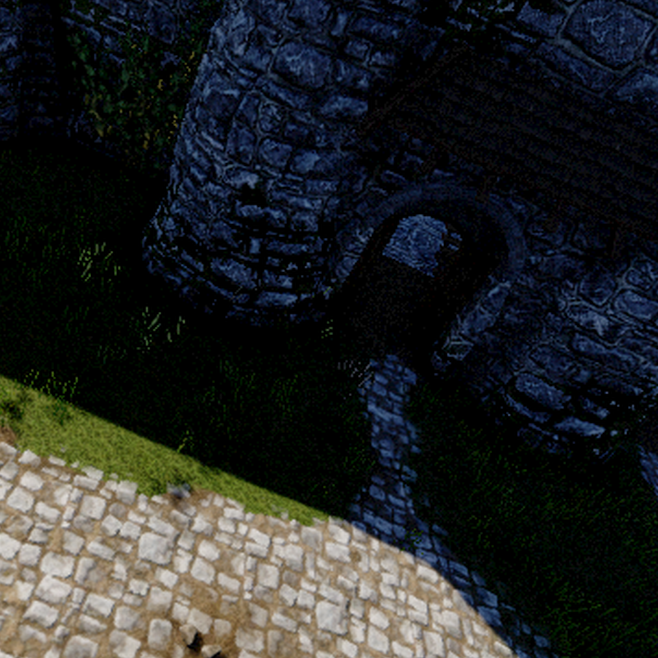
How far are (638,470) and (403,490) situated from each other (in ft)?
23.3

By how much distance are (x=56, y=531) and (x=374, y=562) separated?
507 centimetres

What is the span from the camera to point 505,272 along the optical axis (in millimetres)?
12852

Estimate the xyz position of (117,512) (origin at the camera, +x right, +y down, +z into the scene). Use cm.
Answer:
(-314, 270, 826)

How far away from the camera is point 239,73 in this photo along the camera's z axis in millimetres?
9926

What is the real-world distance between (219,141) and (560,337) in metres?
8.08

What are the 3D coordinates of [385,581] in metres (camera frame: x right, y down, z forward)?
(0.81, 4.04, 9.70)

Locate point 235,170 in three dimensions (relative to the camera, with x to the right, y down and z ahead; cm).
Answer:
(-178, -289, 1070)

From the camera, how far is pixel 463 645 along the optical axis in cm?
959

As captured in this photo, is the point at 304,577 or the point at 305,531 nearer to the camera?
the point at 304,577

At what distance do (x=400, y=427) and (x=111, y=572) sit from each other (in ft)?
22.6

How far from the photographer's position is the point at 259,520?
9.32m

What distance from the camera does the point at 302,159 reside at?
1072 cm

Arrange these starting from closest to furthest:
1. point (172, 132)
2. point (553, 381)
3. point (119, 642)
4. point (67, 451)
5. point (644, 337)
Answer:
point (119, 642) < point (67, 451) < point (644, 337) < point (553, 381) < point (172, 132)

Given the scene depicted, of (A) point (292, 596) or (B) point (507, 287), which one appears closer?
(A) point (292, 596)

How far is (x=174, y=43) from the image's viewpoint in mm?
13356

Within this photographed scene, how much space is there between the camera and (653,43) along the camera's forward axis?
33.4 feet

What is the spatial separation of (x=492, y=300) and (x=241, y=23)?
7.40 meters

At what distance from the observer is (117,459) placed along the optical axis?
8871mm

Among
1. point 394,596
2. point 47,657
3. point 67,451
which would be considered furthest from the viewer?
point 394,596

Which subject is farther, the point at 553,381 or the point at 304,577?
the point at 553,381

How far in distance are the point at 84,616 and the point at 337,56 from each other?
30.2ft

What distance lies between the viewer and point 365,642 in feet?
28.7
